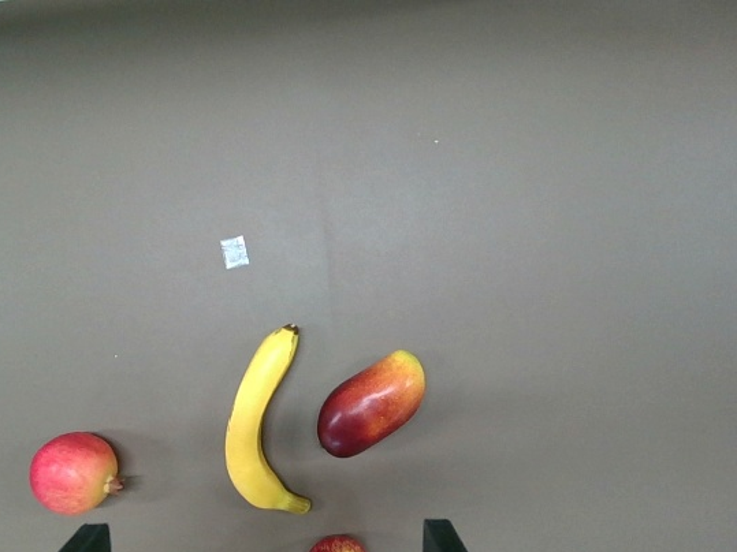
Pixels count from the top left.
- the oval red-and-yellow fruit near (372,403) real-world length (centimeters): 11.6
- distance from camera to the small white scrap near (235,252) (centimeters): 53.5
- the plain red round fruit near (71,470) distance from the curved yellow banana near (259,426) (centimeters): 17.7
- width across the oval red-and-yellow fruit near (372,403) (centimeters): 6.2
